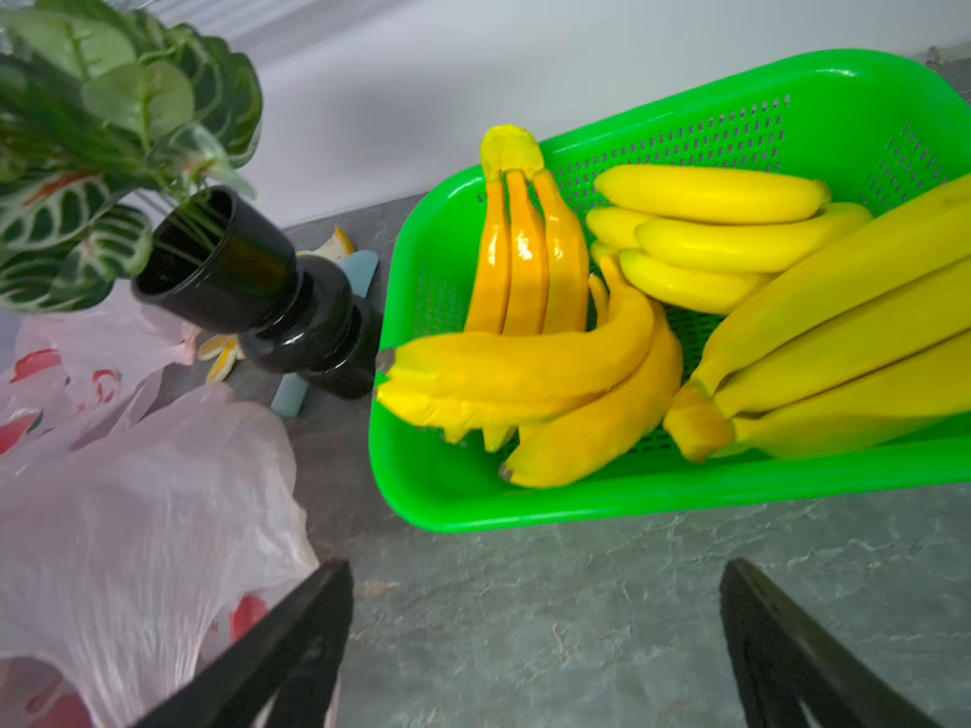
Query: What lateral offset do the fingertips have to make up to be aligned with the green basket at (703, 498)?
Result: 7.9 centimeters right
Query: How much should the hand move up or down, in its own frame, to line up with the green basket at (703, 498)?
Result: 5.4 centimeters down
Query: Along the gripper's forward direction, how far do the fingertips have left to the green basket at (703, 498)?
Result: 8.1 centimeters
